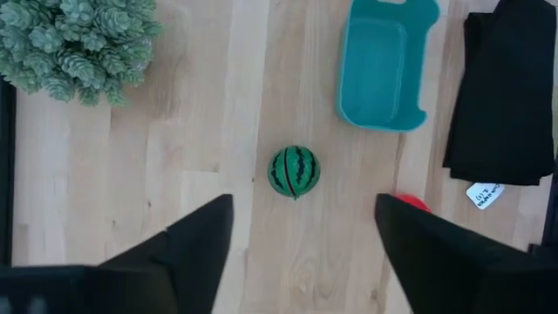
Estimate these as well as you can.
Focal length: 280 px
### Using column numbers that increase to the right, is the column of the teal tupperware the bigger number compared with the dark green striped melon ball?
yes

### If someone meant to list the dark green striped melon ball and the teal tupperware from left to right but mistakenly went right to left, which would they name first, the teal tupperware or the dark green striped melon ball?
the teal tupperware

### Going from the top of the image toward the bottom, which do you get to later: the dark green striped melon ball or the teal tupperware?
the dark green striped melon ball

